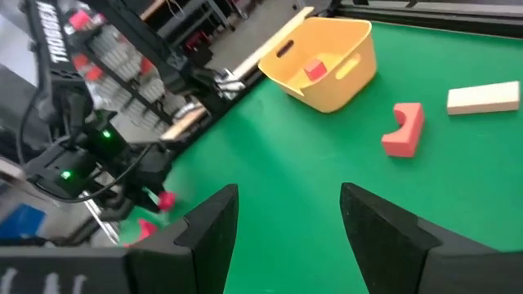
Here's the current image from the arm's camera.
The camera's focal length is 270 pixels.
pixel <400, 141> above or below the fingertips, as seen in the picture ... above
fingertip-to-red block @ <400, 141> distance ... 0.240 m
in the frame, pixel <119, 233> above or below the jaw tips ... below
